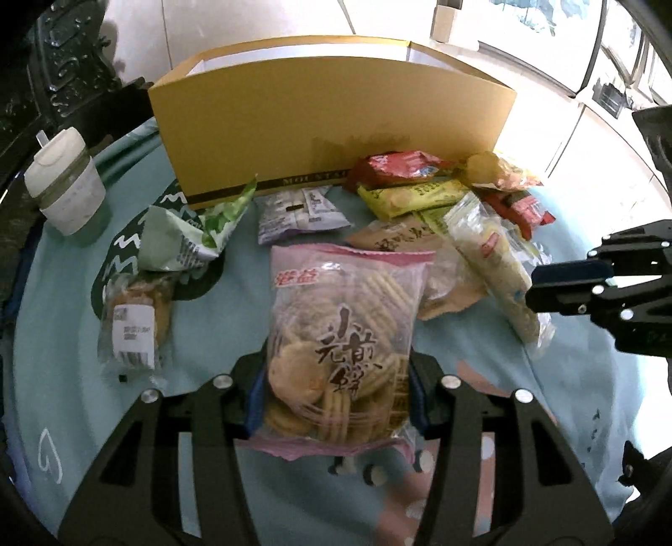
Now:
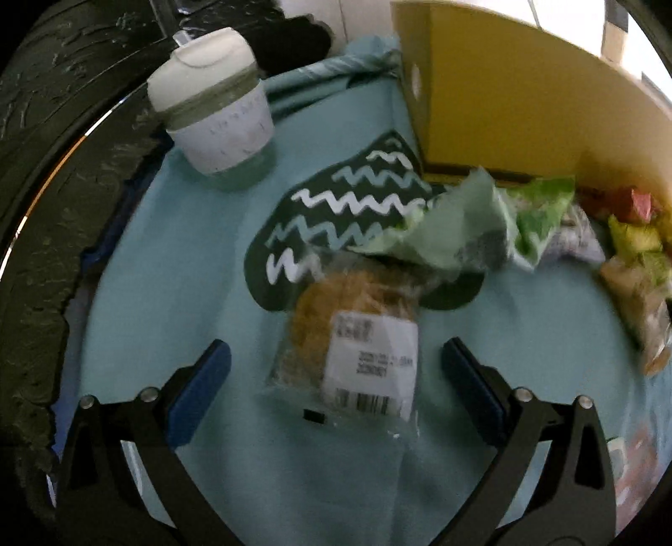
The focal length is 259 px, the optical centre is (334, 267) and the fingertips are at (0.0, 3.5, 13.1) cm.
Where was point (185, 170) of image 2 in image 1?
[56, 235]
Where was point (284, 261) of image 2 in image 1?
[107, 288]
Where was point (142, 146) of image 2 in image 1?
[27, 220]
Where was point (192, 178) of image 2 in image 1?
[61, 240]
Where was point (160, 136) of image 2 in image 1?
[38, 211]
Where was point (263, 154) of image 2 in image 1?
[102, 214]
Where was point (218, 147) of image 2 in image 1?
[68, 217]
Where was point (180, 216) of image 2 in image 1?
[54, 270]
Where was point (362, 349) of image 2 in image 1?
[124, 325]
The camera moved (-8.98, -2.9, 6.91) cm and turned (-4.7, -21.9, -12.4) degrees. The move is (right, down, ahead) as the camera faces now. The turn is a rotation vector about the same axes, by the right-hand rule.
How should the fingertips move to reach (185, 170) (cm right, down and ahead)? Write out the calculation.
Same point in image 1: (56, 235)
Lens distortion: too large to triangulate
Depth: about 19.2 cm
Right of the camera: about -13.4 cm
Down from the camera: about -8.7 cm
From the fingertips = (right, down, depth) - fingertips = (-13.4, -8.7, 19.2) - (0.0, 3.5, 13.1) = (-13.4, -12.2, 6.1) cm
If I closed now, would that point be between the fingertips? no
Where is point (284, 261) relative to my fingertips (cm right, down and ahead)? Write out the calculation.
Same point in image 1: (107, 288)
Lens distortion: too large to triangulate
Depth: about 14.8 cm
Right of the camera = (x - centre x) * depth / focal length = (284 - 334) * 14.8 / 259 = -2.9 cm
Down from the camera = (y - centre y) * depth / focal length = (261 - 267) * 14.8 / 259 = -0.3 cm
From the fingertips = (right, down, depth) - fingertips = (-2.9, -0.3, 14.8) - (0.0, 3.5, 13.1) = (-2.9, -3.8, 1.7) cm
If I closed now, would that point be between the fingertips? no
